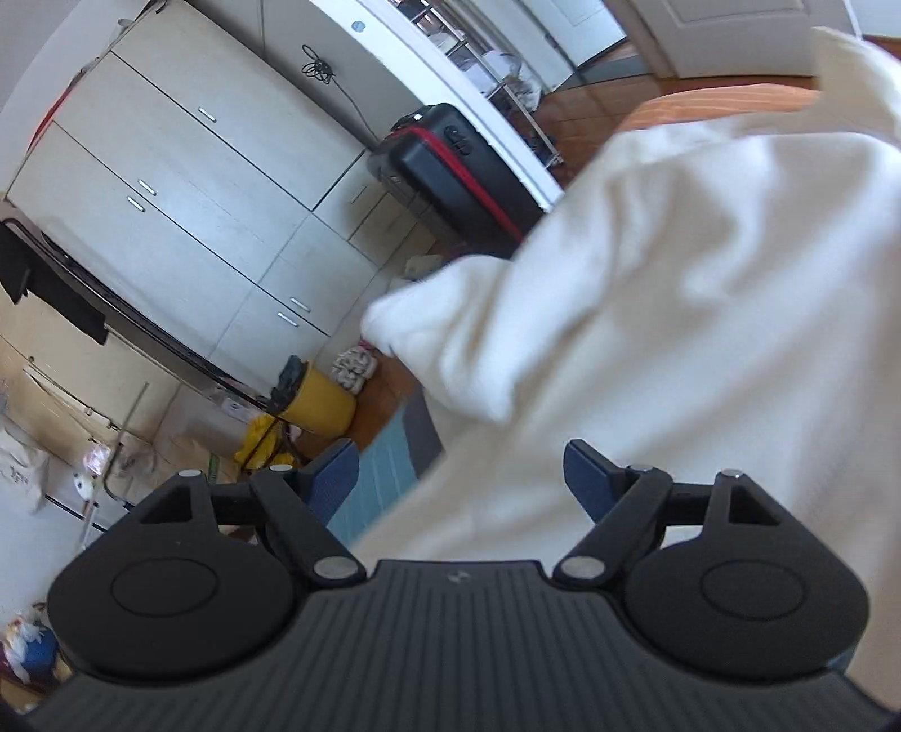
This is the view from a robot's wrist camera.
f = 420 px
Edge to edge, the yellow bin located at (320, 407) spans 19.4cm.
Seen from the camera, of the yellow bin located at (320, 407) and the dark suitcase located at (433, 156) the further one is the yellow bin.
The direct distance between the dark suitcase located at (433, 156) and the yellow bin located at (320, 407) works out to 88.1cm.
